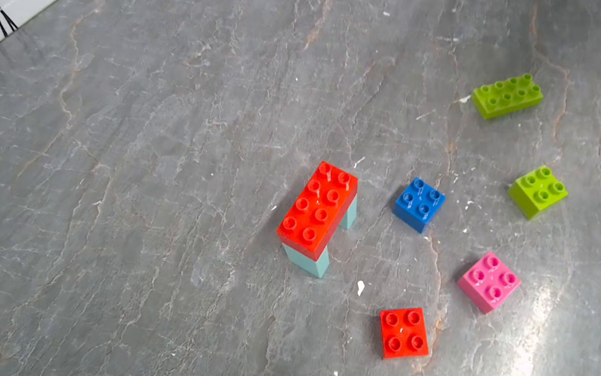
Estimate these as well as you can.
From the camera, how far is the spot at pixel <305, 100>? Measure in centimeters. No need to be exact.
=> About 37 centimeters.
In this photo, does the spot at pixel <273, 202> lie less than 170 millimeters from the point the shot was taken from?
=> No.
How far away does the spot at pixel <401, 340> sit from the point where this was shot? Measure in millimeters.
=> About 218 millimeters.
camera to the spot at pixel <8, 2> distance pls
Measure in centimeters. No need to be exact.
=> About 51 centimeters.
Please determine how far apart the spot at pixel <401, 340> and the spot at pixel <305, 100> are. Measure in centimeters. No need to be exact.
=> About 25 centimeters.
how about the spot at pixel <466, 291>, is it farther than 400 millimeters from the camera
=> No.
